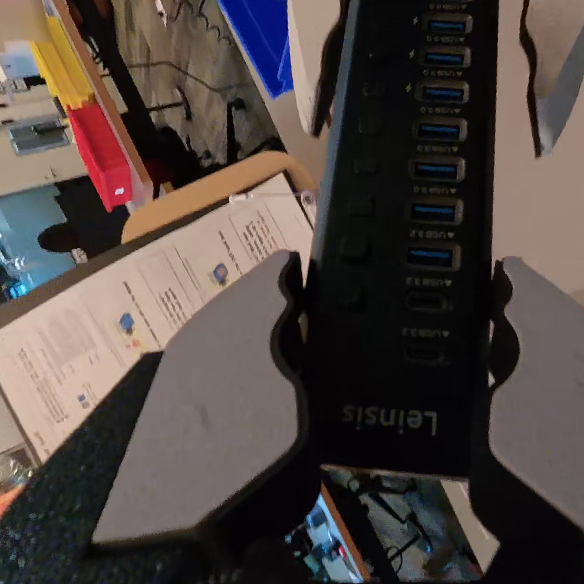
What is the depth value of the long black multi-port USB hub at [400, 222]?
12.7 cm
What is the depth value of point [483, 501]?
7.1 cm
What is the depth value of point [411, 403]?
11.1 cm
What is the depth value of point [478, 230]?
12.2 cm
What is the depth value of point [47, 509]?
7.2 cm
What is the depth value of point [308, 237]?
55.8 cm
